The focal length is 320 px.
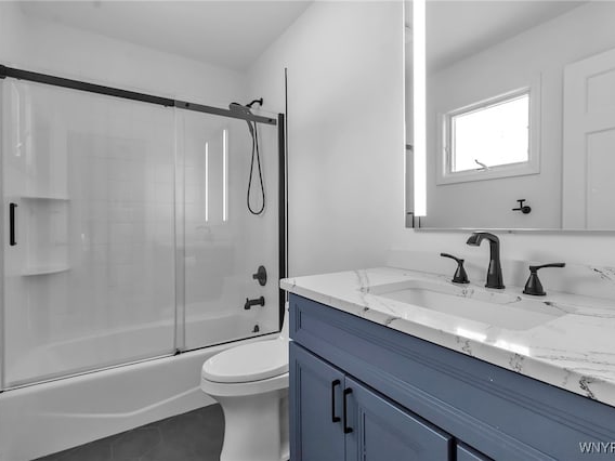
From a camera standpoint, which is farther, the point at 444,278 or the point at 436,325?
the point at 444,278

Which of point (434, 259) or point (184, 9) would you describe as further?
point (184, 9)

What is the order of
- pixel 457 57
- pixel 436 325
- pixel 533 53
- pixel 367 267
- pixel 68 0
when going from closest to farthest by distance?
pixel 436 325
pixel 533 53
pixel 457 57
pixel 367 267
pixel 68 0

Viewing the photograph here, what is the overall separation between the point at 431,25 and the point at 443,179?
0.67 m

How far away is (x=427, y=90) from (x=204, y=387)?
5.29 ft

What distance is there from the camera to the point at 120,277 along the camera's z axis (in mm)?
2268

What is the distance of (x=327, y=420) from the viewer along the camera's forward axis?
0.97 m

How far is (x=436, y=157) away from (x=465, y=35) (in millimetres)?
476

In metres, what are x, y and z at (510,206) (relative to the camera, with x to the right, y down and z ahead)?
(0.70, -0.08, 1.12)

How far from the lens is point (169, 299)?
7.68 ft

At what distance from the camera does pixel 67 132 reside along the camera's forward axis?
2039mm

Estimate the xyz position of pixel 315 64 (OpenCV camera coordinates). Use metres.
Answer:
(0.05, -1.07, 2.05)

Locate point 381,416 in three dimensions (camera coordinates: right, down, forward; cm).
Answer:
(18, 46, 79)

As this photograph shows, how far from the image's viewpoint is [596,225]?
94cm

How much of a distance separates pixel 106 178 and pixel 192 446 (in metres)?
1.78

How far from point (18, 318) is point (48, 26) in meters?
1.99

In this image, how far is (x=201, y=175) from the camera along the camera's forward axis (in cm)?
242

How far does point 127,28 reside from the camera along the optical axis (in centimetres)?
229

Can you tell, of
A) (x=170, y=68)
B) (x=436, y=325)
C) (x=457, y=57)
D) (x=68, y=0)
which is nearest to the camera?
(x=436, y=325)

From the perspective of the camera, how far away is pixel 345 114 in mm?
1804

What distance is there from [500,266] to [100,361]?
2197mm

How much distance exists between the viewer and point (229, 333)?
7.52 ft

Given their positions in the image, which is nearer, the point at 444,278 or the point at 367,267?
the point at 444,278
